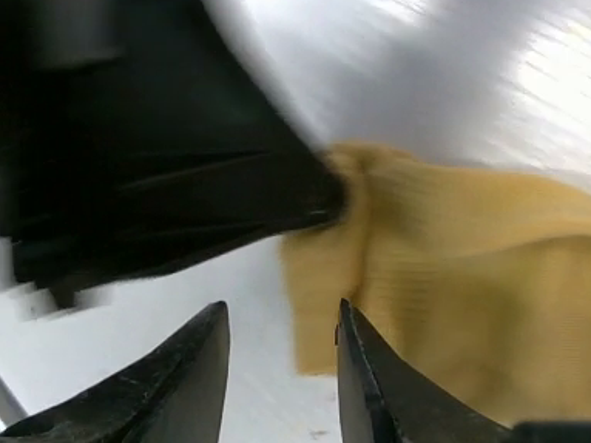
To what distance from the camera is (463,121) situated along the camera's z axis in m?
0.18

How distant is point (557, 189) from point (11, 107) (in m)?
0.13

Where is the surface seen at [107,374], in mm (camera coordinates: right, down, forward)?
(-82, 67, 263)

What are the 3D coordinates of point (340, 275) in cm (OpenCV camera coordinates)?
(1.4, 1.7, 18.9)

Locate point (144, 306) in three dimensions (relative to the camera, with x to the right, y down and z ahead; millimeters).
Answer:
(-63, 35, 251)

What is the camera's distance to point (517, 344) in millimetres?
166

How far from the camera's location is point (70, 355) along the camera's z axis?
0.904 feet

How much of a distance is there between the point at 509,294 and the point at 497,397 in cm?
3.0

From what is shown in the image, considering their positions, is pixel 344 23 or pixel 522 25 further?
pixel 344 23

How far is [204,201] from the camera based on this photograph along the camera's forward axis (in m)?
0.15

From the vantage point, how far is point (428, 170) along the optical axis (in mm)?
176

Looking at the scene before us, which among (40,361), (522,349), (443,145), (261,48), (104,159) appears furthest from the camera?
(40,361)

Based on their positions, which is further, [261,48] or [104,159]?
[261,48]

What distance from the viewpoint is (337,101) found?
205 mm

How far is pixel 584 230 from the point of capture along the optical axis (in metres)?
0.15

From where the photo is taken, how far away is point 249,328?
8.75 inches

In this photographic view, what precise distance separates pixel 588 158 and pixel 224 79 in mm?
100

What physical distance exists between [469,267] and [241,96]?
0.264ft

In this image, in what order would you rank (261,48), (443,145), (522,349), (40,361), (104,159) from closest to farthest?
(104,159) < (522,349) < (443,145) < (261,48) < (40,361)

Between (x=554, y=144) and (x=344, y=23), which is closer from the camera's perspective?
(x=554, y=144)

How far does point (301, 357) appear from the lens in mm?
198

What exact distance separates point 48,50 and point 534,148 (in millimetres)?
129

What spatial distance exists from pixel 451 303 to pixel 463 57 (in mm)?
73
